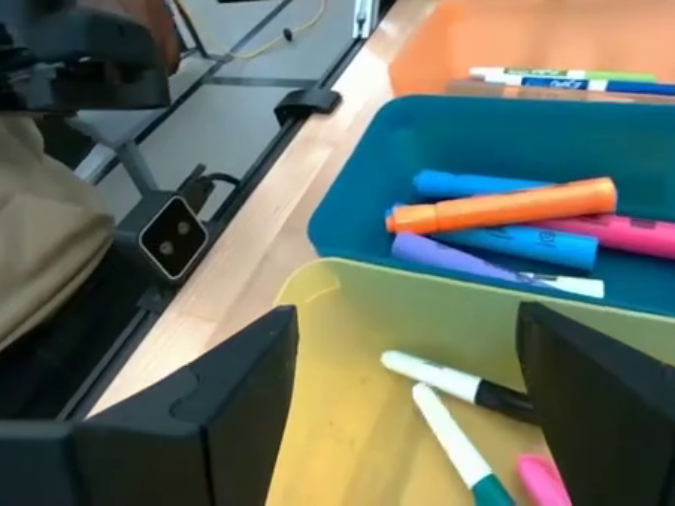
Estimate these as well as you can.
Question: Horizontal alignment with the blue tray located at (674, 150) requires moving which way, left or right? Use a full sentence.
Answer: Compared with the jaws, the blue tray located at (674, 150) is off to the right.

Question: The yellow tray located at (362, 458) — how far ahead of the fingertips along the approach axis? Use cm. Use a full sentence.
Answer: Measured along the approach axis, the fingertips are short of the yellow tray located at (362, 458) by 7.5 centimeters.

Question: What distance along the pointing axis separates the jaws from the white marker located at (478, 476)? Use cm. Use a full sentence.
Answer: The forward offset of the white marker located at (478, 476) from the gripper's fingertips along the gripper's axis is 5.4 centimeters.

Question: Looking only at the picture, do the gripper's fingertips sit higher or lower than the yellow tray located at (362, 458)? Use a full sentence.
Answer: In the picture, the gripper's fingertips appear higher than the yellow tray located at (362, 458).

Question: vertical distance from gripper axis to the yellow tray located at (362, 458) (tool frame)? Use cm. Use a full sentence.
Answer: The up/down move of the end effector in its own frame that lines it up with the yellow tray located at (362, 458) is 11.6 centimeters down.

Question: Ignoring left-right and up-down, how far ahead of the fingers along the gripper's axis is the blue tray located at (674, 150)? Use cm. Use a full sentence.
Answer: Depth-wise, along the approach, the blue tray located at (674, 150) lies in front of the fingers by 15.2 centimeters.

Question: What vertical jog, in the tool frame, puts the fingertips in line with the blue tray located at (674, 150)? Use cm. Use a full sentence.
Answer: In the gripper frame, the blue tray located at (674, 150)'s up/down displacement from the approach line is 1.2 centimeters up.

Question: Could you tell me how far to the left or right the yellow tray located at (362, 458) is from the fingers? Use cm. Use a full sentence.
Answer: The left/right displacement of the yellow tray located at (362, 458) relative to the tool tip is 0.8 centimeters left.

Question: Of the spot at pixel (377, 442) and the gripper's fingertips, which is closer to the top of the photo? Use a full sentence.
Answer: The gripper's fingertips are closer to the top edge than the spot at pixel (377, 442).

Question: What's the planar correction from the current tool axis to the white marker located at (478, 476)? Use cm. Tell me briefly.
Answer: Go 3.9 centimeters right and 10.4 centimeters down.

